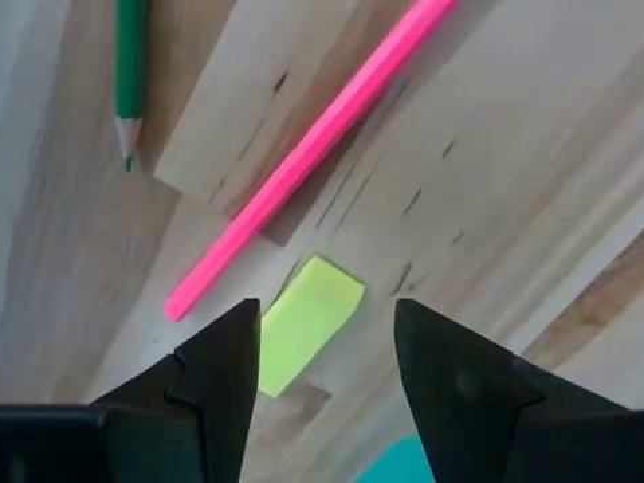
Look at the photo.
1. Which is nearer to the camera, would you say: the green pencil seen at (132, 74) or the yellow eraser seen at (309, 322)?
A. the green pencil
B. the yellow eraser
A
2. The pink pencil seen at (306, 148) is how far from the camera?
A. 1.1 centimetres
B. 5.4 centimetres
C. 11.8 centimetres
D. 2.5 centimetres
C
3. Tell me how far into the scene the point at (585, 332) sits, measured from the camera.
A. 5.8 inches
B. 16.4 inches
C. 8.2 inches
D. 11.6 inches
A
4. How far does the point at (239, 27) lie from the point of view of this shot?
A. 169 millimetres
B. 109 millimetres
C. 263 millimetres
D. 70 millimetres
B
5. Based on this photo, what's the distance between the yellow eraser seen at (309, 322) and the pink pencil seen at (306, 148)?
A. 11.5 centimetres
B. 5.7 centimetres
B
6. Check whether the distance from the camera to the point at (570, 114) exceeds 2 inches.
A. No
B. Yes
B
